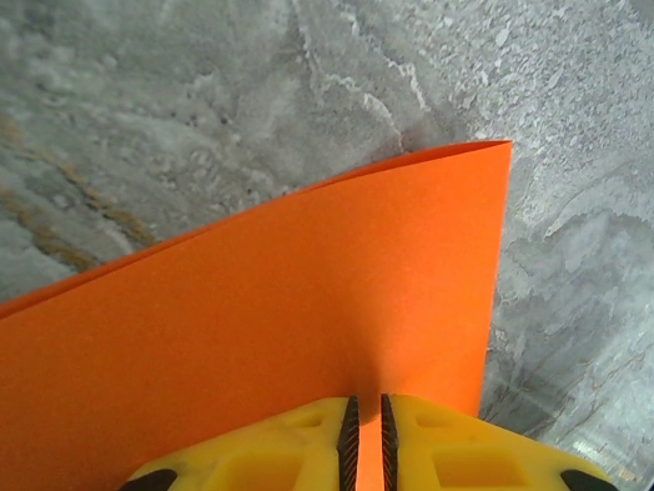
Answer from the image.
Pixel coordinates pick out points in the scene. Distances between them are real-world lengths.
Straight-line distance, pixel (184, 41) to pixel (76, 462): five centimetres.
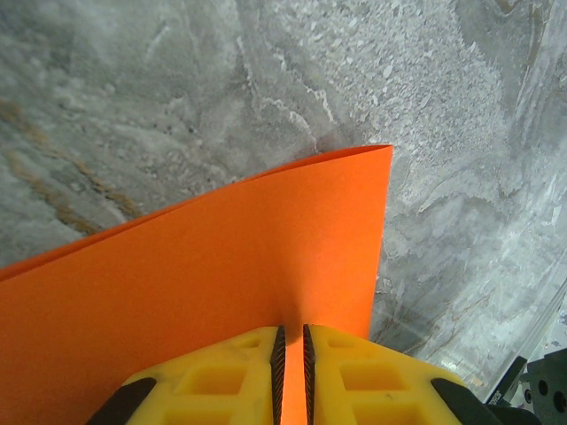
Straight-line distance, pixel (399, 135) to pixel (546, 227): twenty-seven centimetres.
